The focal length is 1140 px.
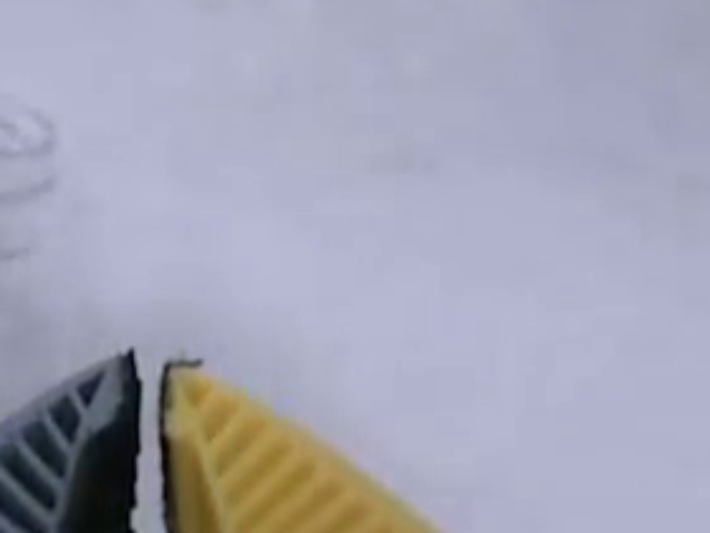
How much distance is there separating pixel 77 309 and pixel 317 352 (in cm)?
3.3

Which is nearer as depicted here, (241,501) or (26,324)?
(241,501)

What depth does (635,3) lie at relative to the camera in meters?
0.134

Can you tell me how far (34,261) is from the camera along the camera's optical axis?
0.147 metres

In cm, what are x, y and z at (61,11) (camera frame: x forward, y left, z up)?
(13.4, 3.5, 3.1)

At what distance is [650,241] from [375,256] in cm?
3.4

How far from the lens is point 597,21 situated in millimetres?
135

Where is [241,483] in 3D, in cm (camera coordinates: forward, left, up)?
(10.9, 1.1, -2.1)

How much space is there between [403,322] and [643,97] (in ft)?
0.134

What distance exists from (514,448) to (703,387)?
25 mm

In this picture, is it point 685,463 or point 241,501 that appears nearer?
point 241,501

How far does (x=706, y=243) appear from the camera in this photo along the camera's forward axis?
14.6 cm

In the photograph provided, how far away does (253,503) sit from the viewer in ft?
0.350

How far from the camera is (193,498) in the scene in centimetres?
11.2

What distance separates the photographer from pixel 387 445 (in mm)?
159

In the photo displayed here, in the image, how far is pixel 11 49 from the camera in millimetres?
135

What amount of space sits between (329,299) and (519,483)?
38mm

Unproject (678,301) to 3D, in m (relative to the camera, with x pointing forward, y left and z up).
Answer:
(0.149, -0.040, -0.004)

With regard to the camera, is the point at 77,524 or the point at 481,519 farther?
the point at 481,519

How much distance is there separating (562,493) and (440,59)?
64 mm

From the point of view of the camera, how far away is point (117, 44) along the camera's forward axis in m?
0.135
